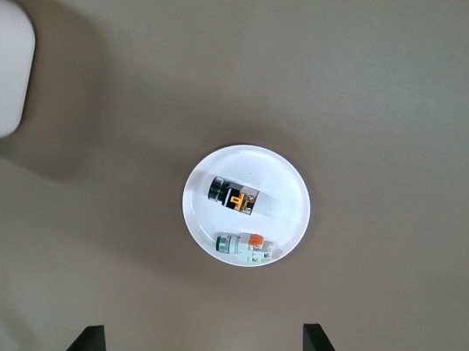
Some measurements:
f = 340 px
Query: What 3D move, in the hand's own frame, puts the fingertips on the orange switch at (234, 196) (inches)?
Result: right: 1.0, up: 1.6 and forward: 12.6
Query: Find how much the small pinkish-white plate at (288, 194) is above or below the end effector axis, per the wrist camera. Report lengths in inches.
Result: up: 1.7
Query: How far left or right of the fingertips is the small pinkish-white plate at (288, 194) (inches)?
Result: right: 4.0
